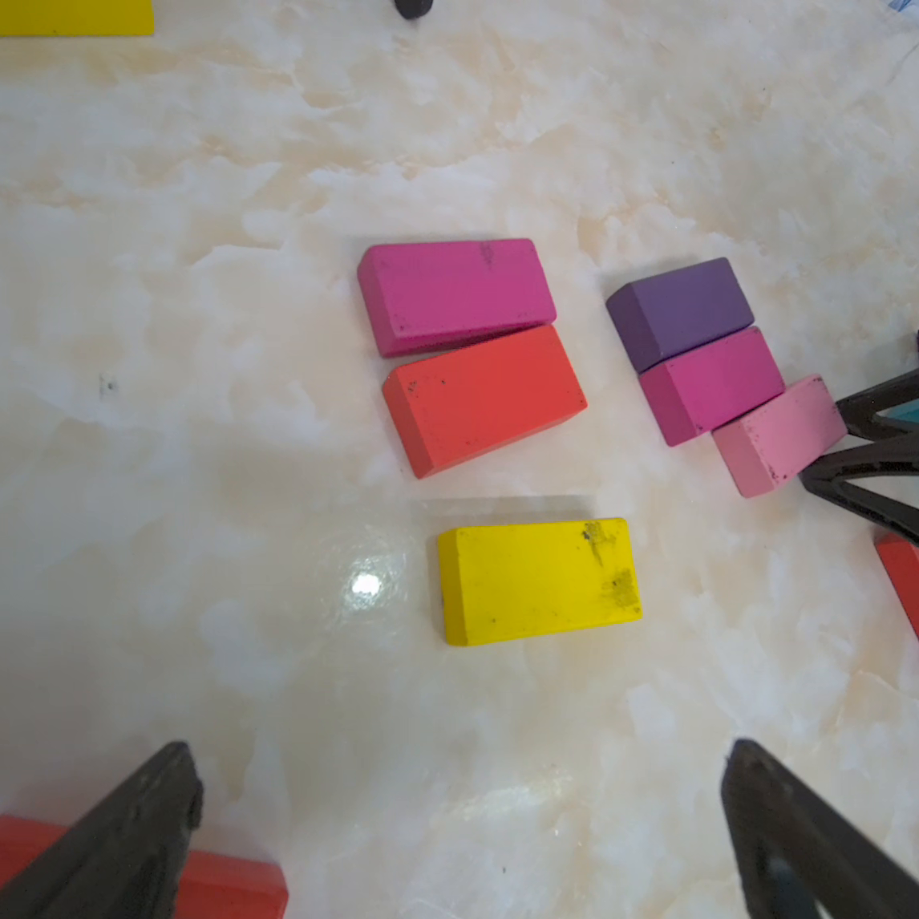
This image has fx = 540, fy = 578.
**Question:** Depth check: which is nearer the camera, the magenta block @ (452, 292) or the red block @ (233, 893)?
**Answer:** red block

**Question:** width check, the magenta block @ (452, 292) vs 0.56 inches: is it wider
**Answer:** yes

